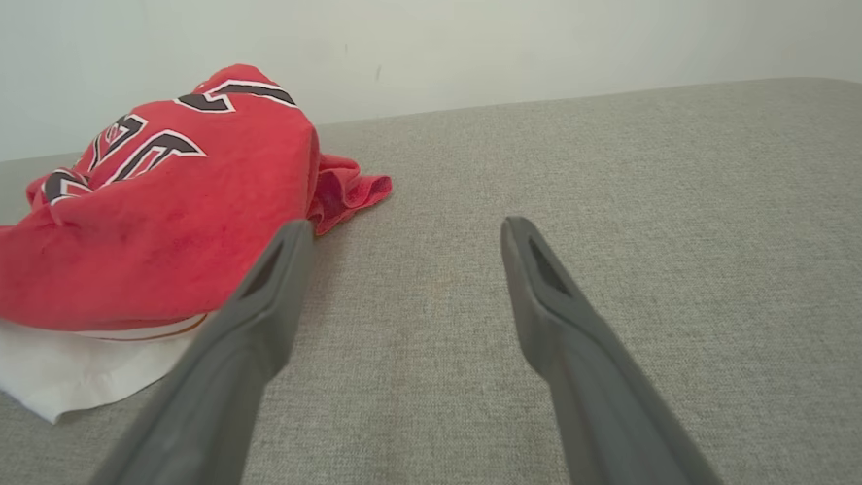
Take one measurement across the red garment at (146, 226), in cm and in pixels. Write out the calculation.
Actual size ~ 15.7 cm
Endpoints: (8, 319), (308, 120)
Apparent size = sqrt((308 - 8)**2 + (319 - 120)**2) = 360 px
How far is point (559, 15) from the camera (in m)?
0.540
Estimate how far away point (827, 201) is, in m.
0.251
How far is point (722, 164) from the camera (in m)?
0.291
